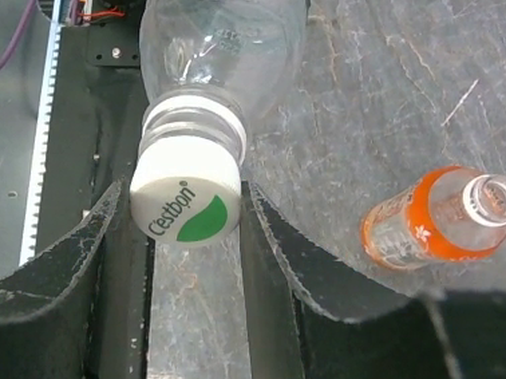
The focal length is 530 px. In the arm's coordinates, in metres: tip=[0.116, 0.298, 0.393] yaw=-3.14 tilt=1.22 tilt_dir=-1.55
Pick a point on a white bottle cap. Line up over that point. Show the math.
White bottle cap: pixel (185, 193)
Where the gripper would land: (188, 197)
Offset right in the picture ≈ 0.000 m
Offset up in the picture ≈ -0.003 m
Picture right, in the arm's axes = (cos(yaw), sin(yaw)) = (cos(-3.14), sin(-3.14)) = (-1.000, -0.002)
Picture up, in the arm's axes = (-sin(yaw), cos(yaw)) = (0.002, -1.000)
Move = offset right × picture right + offset up × picture up = 0.000 × (-1.000, -0.002) + (-0.003) × (0.002, -1.000) = (0.000, 0.003) m
Goal = tip + move = (0.116, 0.298) + (0.000, 0.003) = (0.116, 0.301) m
Distance to move = √(0.000² + 0.003²) = 0.003 m
Lined up to begin with (within 0.02 m)? 0.003 < 0.02, so yes
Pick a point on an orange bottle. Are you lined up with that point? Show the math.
Orange bottle: pixel (433, 218)
Where the gripper would land: (188, 197)
Offset right in the picture ≈ 0.147 m
Offset up in the picture ≈ 0.026 m (as if seen from straight overhead; perspective puts the point's pixel below the landing spot)
Picture right, in the arm's axes = (cos(yaw), sin(yaw)) = (cos(-3.14), sin(-3.14)) = (-1.000, -0.002)
Picture up, in the arm's axes = (-sin(yaw), cos(yaw)) = (0.002, -1.000)
Move = offset right × picture right + offset up × picture up = 0.147 × (-1.000, -0.002) + 0.026 × (0.002, -1.000) = (-0.147, -0.026) m
Goal = tip + move = (0.116, 0.298) + (-0.147, -0.026) = (-0.031, 0.272) m
Distance to move = √((-0.147)² + (-0.026)²) = 0.149 m
Lined up (within 0.02 m)? 0.149 ≥ 0.02, so no
